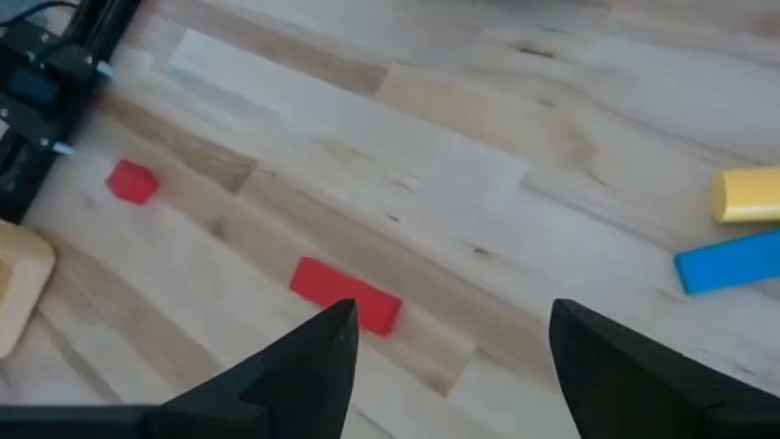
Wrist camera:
What direction should the gripper shift laterally to get closer to the blue bar at [760, 255]? right
Moving 9 centimetres along the pointing direction, do the gripper's fingertips overshoot the blue bar at [760, 255]? (Y/N) N
